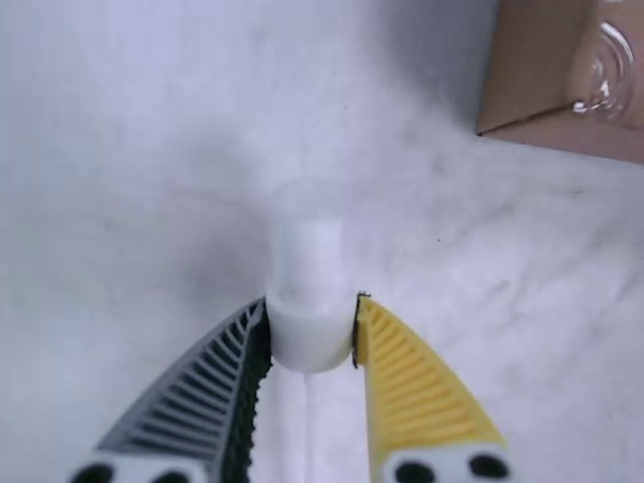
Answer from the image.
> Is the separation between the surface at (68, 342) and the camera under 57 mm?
no
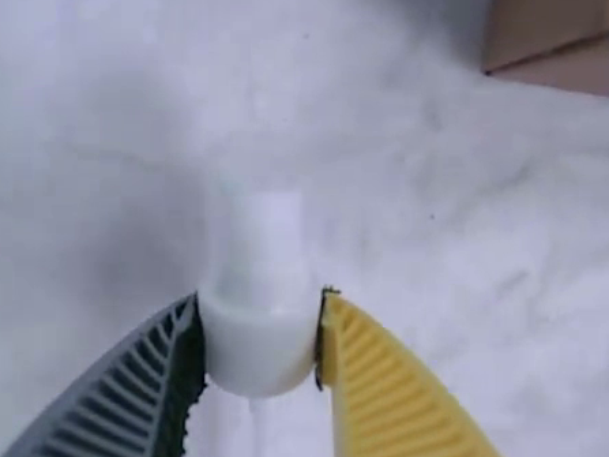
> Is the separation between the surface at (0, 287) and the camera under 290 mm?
yes
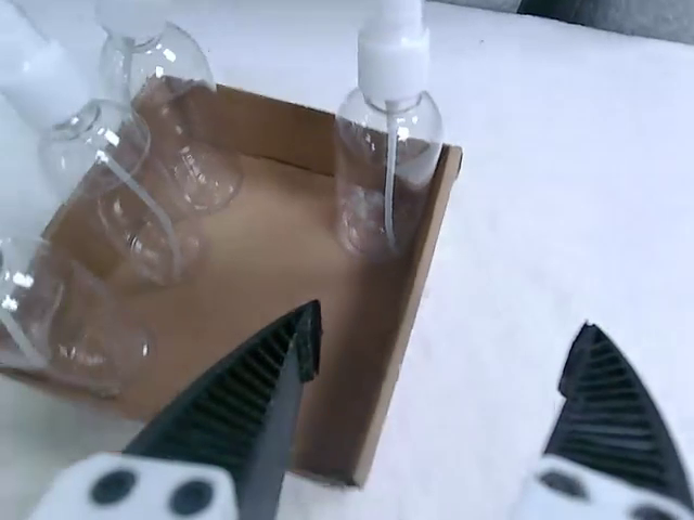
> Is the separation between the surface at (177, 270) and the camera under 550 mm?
yes
